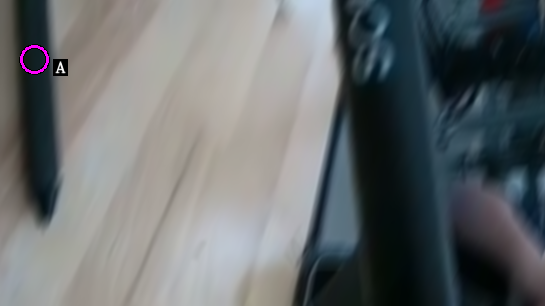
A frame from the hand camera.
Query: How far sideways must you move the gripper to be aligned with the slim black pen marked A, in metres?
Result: 0.105 m to the left
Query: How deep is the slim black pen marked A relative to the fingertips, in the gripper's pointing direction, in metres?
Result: roughly 0.061 m
